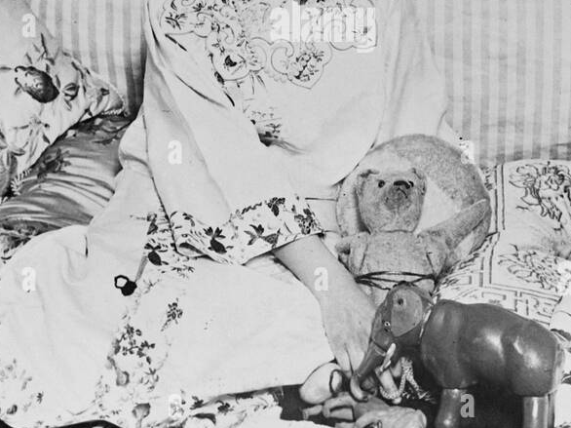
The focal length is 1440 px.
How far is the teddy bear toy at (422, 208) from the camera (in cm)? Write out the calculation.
Opposite edges: (416, 134), (417, 285)
Physical size ~ 17.8 cm
Size in the image = sqrt((417 - 416)**2 + (285 - 134)**2) = 151 px
Distance from the camera = focal length * physical size / size in the image = 1440 * 17.8 / 151 = 169.7 cm
